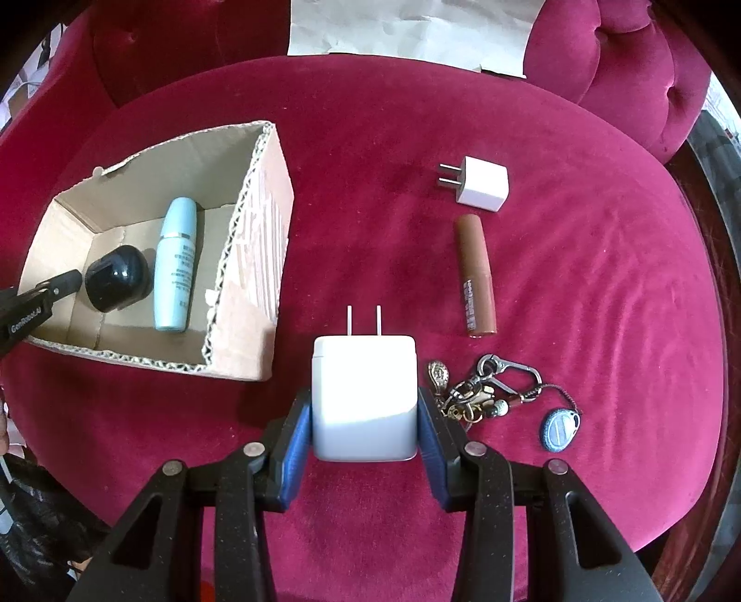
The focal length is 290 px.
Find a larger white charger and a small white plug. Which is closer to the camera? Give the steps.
Larger white charger: pixel (364, 379), depth ≈ 10.4 cm
Small white plug: pixel (482, 182), depth ≈ 15.0 cm
Compare the depths: 10.4 < 15.0
Answer: larger white charger
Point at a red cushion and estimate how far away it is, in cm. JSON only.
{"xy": [605, 291], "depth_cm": 16.1}
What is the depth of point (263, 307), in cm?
12.6
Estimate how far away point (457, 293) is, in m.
0.158
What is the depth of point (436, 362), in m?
0.148
